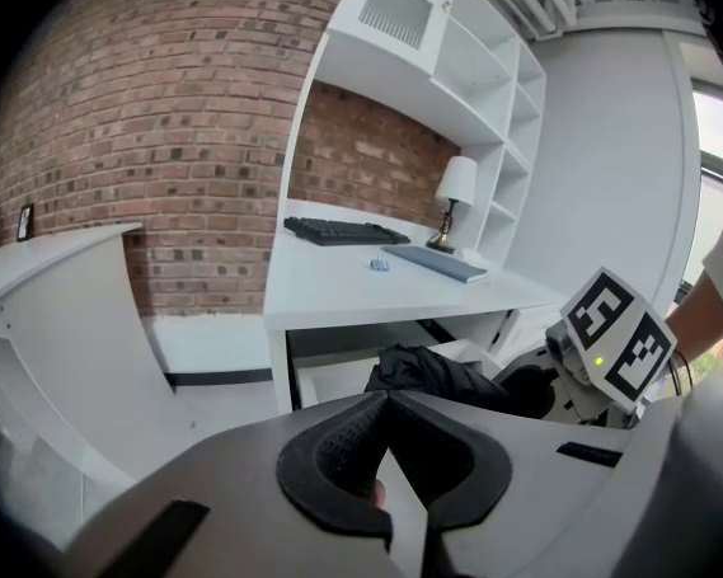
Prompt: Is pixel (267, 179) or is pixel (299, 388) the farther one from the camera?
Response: pixel (267, 179)

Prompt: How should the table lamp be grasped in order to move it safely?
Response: Upright, by its base or stem

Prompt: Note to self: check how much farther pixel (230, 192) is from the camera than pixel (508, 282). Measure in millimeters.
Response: approximately 123 mm

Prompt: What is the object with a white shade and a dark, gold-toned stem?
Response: It is a table lamp.

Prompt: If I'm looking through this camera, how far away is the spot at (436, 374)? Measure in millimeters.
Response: approximately 144 mm

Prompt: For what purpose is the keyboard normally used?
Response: Typing on a computer

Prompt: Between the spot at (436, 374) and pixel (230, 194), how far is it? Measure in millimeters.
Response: approximately 798 mm

